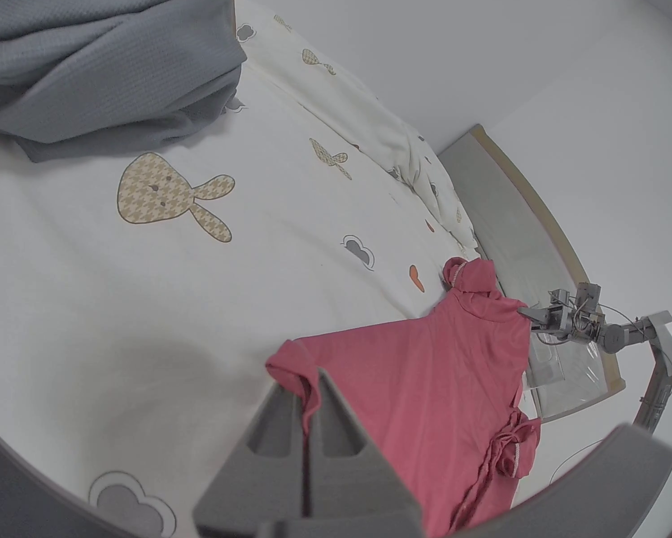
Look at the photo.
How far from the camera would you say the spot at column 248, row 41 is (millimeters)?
301 mm
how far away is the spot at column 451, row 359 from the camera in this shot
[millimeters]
259 mm
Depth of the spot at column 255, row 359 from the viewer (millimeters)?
121 mm
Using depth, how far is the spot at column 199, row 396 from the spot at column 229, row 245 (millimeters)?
91 mm
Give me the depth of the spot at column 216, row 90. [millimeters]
132 mm
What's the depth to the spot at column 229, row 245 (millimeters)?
140 mm
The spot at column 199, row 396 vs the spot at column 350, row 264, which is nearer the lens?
The spot at column 199, row 396
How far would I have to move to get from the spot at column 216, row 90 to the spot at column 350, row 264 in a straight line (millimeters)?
192 mm
